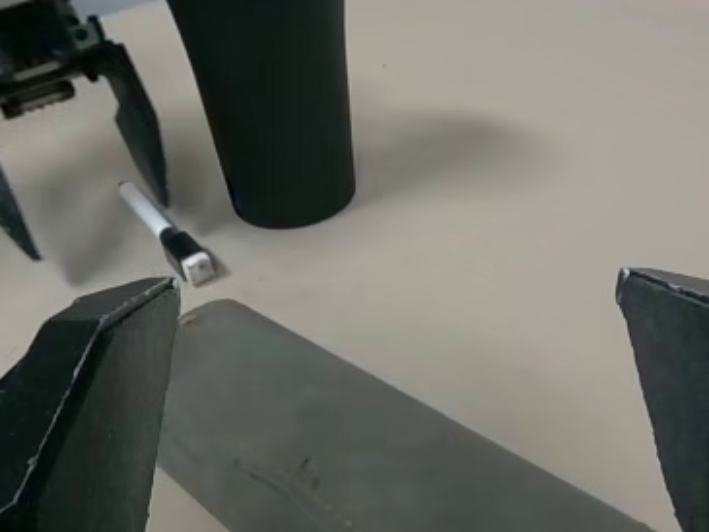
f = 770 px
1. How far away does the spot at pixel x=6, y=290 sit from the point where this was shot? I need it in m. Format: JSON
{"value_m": 0.322}
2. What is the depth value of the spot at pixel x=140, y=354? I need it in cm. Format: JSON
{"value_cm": 8.6}
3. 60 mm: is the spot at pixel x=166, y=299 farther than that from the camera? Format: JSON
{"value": true}
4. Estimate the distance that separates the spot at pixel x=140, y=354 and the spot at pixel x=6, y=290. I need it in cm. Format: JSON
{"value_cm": 26.8}
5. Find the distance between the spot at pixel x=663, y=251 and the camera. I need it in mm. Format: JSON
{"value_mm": 288}
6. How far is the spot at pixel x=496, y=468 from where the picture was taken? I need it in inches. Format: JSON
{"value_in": 7.0}
